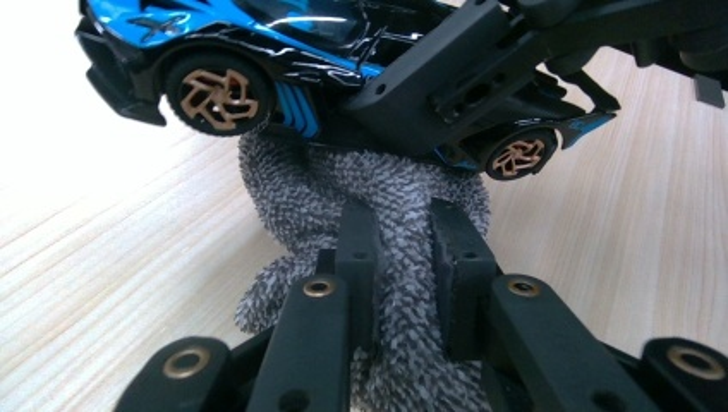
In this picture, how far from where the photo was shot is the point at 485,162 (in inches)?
4.61

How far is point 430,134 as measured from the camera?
0.311 feet

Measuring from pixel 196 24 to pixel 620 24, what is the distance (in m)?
0.079

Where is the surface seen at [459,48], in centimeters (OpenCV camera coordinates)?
(2.0, -3.3, 7.8)

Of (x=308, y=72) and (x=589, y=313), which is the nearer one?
(x=308, y=72)

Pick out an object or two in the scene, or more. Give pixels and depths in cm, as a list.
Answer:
- grey knitted cloth (404, 225): 9.1 cm

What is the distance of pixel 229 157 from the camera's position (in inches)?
8.24

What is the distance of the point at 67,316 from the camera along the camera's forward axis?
14.8 centimetres

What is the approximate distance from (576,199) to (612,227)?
0.025m

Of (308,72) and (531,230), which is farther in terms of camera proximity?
(531,230)

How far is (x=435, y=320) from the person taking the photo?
3.19 inches

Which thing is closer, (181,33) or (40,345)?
(181,33)

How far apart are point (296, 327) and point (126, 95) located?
69 mm

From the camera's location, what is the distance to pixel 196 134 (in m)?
0.217

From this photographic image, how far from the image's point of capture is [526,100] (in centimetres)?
10.4

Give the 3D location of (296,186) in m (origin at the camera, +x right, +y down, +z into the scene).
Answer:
(-0.020, -0.006, 0.108)

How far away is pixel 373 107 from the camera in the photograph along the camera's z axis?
0.087 meters

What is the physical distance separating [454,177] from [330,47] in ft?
0.164
